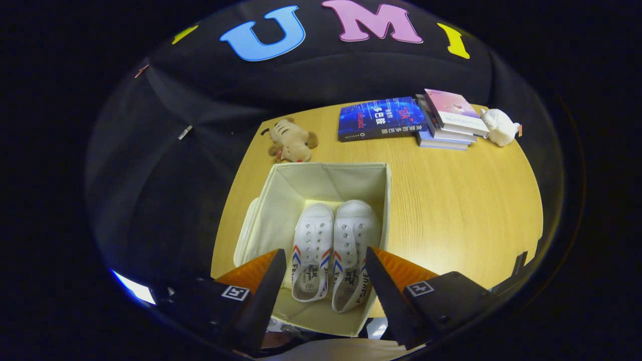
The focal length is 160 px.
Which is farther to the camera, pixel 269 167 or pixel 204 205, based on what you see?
pixel 204 205

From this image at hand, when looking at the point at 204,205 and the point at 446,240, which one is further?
the point at 204,205

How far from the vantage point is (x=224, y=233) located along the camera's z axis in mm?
450

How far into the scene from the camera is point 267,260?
12.1 cm

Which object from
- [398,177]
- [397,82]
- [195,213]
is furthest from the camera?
[195,213]

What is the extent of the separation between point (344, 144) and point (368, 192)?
0.833ft

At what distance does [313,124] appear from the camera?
59.9cm

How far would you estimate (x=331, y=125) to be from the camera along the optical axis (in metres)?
0.565

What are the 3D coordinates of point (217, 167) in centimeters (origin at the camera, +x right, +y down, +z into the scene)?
(-63.3, -13.0, 81.3)

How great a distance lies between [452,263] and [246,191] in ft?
2.107

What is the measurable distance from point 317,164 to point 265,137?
0.565 metres

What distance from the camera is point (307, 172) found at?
0.282 meters

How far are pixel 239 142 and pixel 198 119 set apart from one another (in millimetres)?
322

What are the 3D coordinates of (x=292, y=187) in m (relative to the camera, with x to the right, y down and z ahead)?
(-0.071, 0.001, 0.344)

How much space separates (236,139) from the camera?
84.3cm

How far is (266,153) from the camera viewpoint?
24.10 inches

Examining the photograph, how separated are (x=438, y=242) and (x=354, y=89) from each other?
2.336 feet

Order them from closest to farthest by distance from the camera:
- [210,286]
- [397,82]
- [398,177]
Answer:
[210,286] → [398,177] → [397,82]

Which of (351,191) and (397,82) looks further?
(397,82)

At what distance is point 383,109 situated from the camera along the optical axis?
1.484ft

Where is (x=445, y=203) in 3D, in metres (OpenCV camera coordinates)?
(0.279, 0.044, 0.310)

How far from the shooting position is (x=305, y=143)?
1.684ft

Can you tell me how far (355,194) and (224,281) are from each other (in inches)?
11.13
